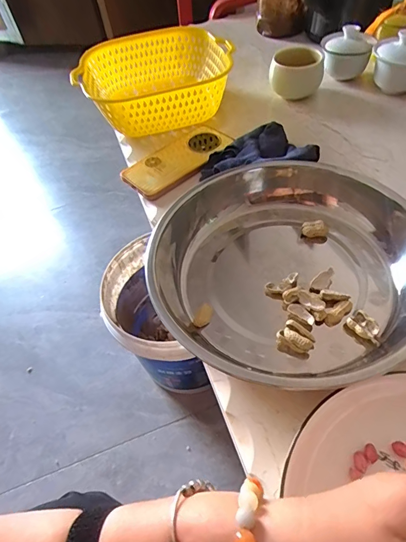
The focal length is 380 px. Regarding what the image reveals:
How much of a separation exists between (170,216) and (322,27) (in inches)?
22.21

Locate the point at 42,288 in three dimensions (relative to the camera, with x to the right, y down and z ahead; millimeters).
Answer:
(-447, 49, 1044)

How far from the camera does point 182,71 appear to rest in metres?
0.695

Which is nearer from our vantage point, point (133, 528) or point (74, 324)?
point (133, 528)

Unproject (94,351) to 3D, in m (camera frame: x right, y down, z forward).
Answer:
(-0.258, 0.191, 0.889)

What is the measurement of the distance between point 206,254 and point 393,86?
0.426m

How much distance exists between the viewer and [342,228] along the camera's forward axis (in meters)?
0.436

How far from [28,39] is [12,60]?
343mm

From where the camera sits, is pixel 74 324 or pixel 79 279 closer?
pixel 74 324

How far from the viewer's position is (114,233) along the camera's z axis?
46.06 inches

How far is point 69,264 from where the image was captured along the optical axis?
1.084 m

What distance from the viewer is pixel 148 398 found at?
813 mm

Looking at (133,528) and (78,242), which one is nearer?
(133,528)

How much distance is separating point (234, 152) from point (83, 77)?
302 millimetres

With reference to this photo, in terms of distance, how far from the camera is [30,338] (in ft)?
3.065

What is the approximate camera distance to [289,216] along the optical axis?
46.4 cm

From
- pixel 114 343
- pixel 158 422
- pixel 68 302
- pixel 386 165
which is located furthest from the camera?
pixel 68 302

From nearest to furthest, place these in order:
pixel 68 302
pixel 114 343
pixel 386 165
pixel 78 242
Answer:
pixel 386 165
pixel 114 343
pixel 68 302
pixel 78 242

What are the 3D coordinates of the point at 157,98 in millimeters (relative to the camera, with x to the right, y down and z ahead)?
(-63, -241, 526)

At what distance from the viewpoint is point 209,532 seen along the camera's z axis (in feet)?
0.610

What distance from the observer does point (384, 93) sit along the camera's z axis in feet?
2.019

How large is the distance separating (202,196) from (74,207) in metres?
0.927

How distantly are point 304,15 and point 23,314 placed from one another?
0.952 metres
